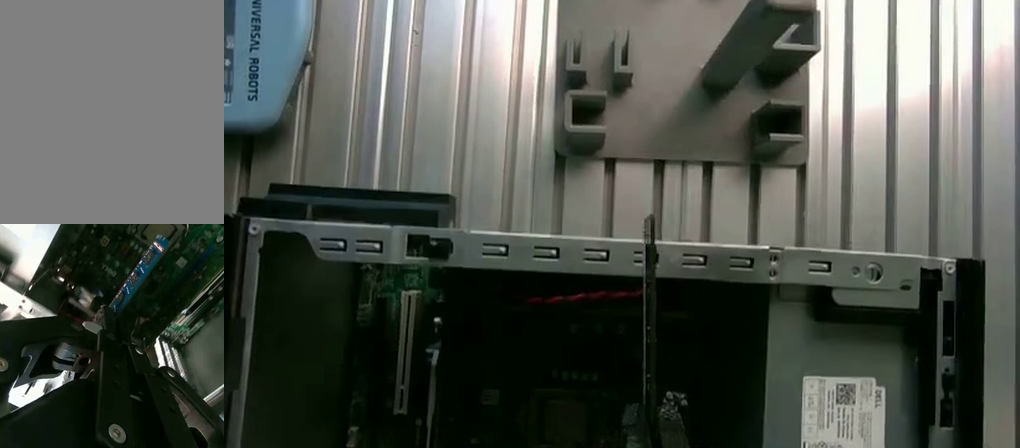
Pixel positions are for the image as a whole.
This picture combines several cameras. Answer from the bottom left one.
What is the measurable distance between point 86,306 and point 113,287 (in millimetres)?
145

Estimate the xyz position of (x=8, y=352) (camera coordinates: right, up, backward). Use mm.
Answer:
(-37, -6, -80)

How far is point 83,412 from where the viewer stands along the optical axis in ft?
0.248

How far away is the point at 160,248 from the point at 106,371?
0.100 m

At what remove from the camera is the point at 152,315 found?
37.9 cm

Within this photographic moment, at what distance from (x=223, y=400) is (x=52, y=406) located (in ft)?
0.815

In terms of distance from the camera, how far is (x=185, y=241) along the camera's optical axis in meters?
0.328

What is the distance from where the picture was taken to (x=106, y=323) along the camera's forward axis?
0.461 feet

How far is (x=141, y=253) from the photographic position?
0.333 m

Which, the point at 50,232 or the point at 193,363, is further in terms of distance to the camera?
the point at 193,363

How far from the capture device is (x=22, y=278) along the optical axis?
0.215 m

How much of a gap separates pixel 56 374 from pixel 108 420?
0.169 ft

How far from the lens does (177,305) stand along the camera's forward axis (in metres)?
0.321

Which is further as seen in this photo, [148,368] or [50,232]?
[50,232]

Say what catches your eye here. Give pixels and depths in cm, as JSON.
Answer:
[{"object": "ram", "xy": [138, 274], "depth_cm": 16.0}]

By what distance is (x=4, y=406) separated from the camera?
7.4cm

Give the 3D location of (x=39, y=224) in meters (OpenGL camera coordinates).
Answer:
(-0.062, 0.096, -0.192)
